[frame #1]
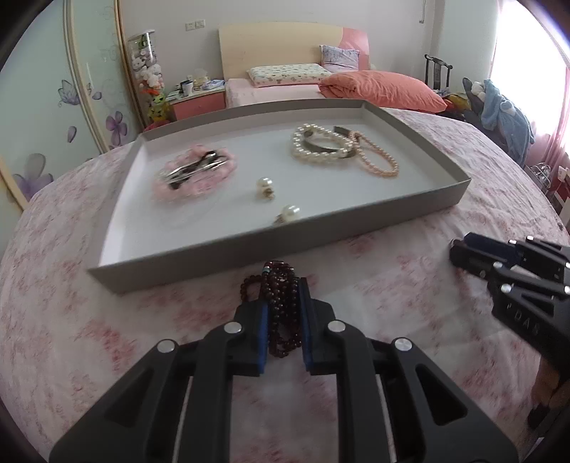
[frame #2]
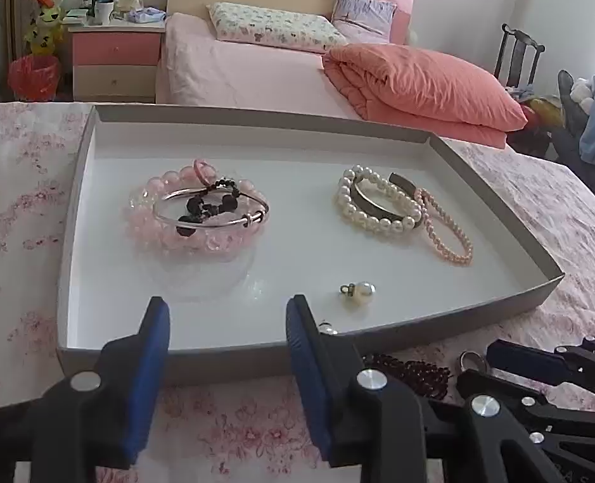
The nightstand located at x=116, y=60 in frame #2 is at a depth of 1.551m.
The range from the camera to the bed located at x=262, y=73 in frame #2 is 1.346m.
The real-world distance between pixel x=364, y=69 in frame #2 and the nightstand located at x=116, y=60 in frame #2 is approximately 1.147m.
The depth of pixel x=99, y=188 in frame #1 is 0.209m.
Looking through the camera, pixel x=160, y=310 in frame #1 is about 0.118m away.
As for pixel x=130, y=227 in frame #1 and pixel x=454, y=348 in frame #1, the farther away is pixel x=130, y=227 in frame #1.
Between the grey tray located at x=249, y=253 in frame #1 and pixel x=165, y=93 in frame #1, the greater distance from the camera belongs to pixel x=165, y=93 in frame #1.
